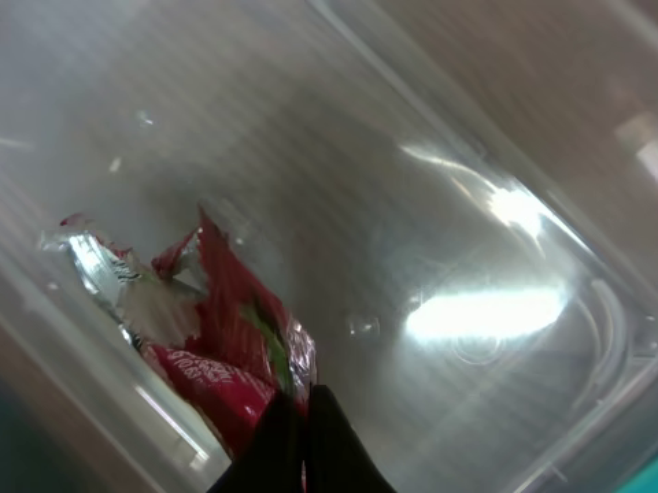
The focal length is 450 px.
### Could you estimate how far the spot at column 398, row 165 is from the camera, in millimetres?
175 millimetres

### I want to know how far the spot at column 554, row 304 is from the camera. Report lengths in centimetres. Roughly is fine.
17 centimetres

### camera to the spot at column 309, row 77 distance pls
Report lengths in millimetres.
176 millimetres

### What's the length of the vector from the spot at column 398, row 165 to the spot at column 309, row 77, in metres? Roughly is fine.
0.05 metres

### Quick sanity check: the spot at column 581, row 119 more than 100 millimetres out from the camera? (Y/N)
Y

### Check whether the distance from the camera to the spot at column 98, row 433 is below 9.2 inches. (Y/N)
Y

